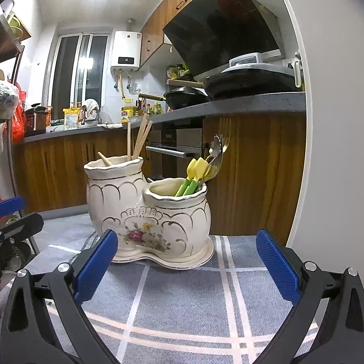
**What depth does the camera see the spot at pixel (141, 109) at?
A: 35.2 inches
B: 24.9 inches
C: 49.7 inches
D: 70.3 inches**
D

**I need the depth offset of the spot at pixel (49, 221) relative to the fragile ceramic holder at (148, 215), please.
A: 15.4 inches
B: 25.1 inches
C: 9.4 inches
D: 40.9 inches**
D

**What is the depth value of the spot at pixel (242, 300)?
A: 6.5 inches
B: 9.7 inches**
A

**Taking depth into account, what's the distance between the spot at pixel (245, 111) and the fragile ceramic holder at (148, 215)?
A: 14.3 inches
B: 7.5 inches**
A

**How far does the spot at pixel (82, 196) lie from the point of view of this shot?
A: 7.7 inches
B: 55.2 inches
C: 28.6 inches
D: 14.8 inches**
B

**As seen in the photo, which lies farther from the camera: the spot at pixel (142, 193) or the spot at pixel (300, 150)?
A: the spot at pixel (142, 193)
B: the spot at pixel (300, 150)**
B

